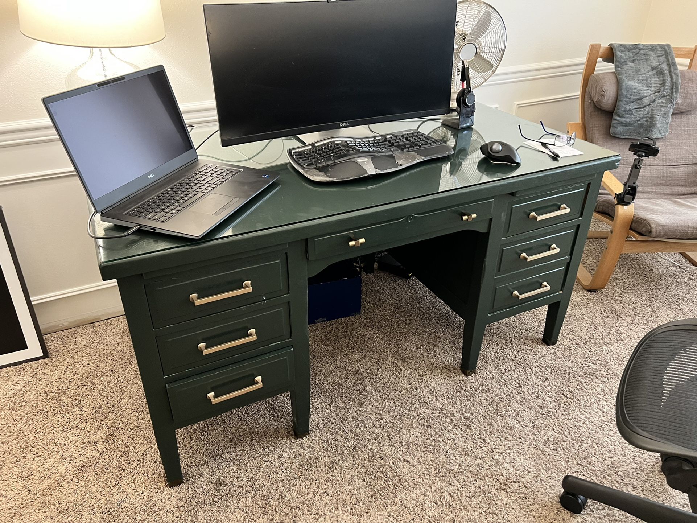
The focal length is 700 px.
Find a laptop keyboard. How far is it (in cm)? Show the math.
Position in the image: (183, 192)
Edge pixels: (129, 215), (239, 169)
Apparent span = √((239 - 129)² + (215 - 169)²) = 119 px
True span ≈ 27.3 cm
Distance = focal length × true span / apparent span = 700 × 27.3 / 119 = 160.6 cm
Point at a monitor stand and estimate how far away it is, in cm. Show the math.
Position in the image: (337, 134)
Edge pixels: (298, 137), (374, 133)
Apparent span = √((374 - 298)² + (137 - 133)²) = 76 px
True span ≈ 21.7 cm
Distance = focal length × true span / apparent span = 700 × 21.7 / 76 = 199.9 cm
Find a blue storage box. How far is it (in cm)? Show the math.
Position in the image: (334, 293)
Edge pixels: (309, 324), (357, 266)
Apparent span = √((357 - 309)² + (324 - 266)²) = 75 px
True span ≈ 23.9 cm
Distance = focal length × true span / apparent span = 700 × 23.9 / 75 = 223.1 cm
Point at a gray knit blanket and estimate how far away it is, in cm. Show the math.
Position in the image: (644, 90)
Edge pixels: (640, 137), (648, 44)
Apparent span = √((648 - 640)² + (137 - 44)²) = 93 px
True span ≈ 35.3 cm
Distance = focal length × true span / apparent span = 700 × 35.3 / 93 = 265.7 cm
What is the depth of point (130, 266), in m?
1.422
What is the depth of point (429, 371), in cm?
210.4
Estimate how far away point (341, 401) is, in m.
1.993
